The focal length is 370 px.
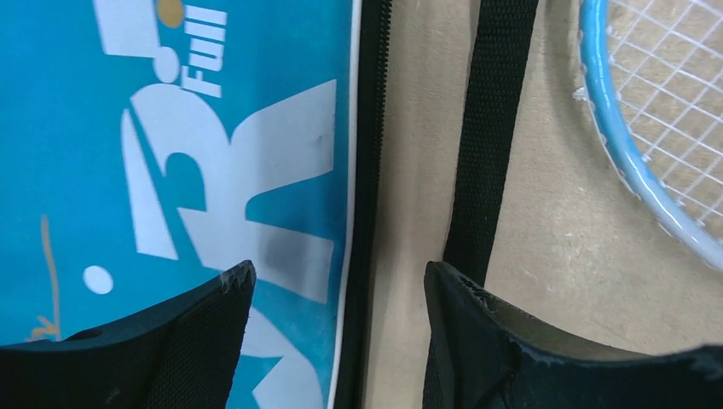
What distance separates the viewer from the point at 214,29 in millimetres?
137

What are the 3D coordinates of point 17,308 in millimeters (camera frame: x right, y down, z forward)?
(-195, 56, 202)

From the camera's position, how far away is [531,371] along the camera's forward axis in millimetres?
69

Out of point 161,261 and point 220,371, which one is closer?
point 220,371

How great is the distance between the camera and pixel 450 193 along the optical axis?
0.489 feet

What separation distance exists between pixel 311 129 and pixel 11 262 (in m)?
0.186

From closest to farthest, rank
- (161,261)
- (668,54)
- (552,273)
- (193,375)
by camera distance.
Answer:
(193,375) < (668,54) < (552,273) < (161,261)

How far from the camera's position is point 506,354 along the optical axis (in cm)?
8.1

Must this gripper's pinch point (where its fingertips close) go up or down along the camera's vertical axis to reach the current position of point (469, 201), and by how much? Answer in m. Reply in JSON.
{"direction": "up", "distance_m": 0.028}

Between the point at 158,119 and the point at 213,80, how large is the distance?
0.032m

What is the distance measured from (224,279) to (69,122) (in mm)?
114

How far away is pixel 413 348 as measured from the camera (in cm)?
17.2

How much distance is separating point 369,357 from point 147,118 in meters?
0.148

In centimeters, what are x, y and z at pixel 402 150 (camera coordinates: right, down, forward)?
(1.5, -2.3, 14.9)

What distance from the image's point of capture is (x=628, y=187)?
120 mm

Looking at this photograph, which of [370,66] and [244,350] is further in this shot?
[244,350]

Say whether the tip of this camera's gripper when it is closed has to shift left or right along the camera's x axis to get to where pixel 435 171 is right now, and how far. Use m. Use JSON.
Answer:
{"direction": "right", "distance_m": 0.035}

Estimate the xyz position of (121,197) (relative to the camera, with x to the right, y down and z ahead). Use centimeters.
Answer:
(-11.4, -0.5, 16.8)

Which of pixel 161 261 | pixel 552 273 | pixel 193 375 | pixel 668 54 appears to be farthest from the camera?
pixel 161 261

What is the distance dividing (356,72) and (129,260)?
0.143m

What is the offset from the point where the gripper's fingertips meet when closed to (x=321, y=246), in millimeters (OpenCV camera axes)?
(-11, -9, 7)

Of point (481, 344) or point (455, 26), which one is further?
point (455, 26)

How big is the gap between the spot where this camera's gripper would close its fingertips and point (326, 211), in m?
0.025

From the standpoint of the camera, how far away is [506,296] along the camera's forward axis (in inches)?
6.10

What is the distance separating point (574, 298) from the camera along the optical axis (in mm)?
148

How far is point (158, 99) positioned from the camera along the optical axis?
15.0 cm

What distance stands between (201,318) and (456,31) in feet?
0.416
